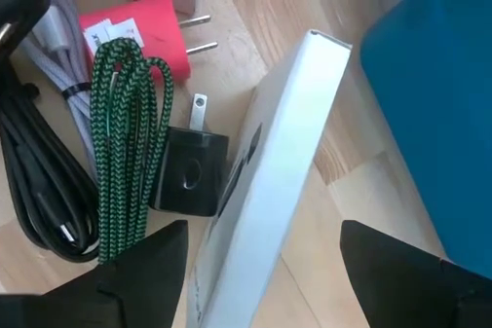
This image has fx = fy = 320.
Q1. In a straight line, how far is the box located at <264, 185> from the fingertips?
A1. Around 2.3 cm to the box located at <264, 185>.

